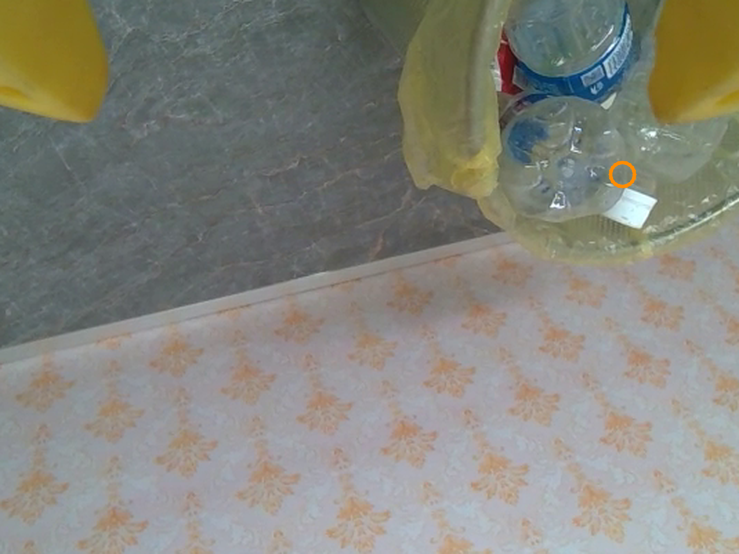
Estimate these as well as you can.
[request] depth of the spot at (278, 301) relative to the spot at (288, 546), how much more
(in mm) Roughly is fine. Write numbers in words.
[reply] Two hundred seven millimetres
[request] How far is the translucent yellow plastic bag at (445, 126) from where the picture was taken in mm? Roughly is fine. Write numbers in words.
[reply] Two hundred forty-nine millimetres
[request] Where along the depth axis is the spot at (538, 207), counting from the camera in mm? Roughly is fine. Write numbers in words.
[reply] Two hundred sixty-four millimetres
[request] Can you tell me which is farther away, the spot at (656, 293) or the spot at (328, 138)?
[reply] The spot at (656, 293)
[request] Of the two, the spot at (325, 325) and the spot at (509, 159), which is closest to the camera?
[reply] The spot at (509, 159)
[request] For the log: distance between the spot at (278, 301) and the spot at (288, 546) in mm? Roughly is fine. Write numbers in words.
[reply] Two hundred ninety-six millimetres
